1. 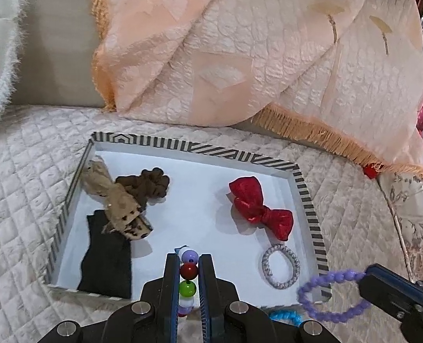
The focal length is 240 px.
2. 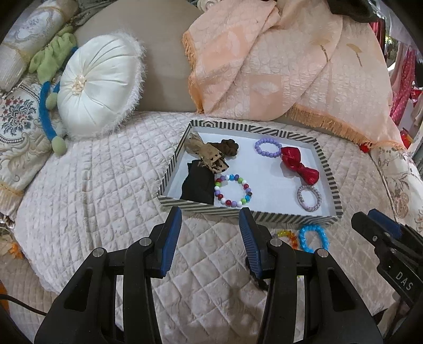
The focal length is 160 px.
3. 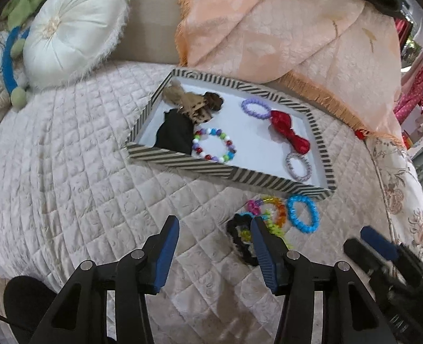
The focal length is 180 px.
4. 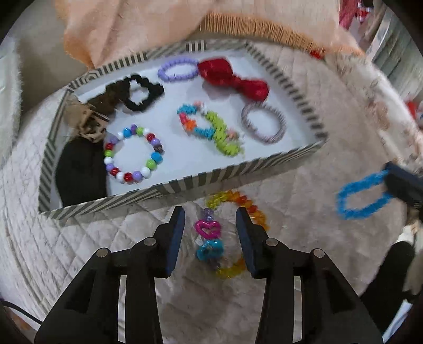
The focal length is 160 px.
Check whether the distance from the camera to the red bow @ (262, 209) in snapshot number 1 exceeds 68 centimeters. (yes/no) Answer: No.
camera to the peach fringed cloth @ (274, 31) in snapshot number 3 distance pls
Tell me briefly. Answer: Depth: 32.1 centimeters.
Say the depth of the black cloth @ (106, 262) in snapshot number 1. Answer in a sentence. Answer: It's about 20.2 centimeters away.
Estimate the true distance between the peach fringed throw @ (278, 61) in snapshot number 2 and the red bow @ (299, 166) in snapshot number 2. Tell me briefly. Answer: Approximately 29.0 centimeters.
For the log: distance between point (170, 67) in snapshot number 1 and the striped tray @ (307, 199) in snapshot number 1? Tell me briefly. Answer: Looks like 30.9 centimeters.
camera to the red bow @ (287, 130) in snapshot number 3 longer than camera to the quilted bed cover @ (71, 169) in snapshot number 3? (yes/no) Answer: Yes.
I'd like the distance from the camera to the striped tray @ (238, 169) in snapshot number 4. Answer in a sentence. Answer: It's 13.2 centimeters away.
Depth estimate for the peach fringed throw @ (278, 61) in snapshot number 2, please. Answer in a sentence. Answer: It's about 33.7 centimeters away.
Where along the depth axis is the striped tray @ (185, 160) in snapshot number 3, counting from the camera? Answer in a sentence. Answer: It's about 22.6 centimeters away.
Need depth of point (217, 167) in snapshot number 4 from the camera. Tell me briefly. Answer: Depth: 15.9 centimeters.
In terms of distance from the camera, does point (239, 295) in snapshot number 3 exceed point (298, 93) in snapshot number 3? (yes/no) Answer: No.
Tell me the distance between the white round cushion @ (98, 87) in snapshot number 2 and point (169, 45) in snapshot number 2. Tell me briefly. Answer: Roughly 25.3 centimeters in a straight line.
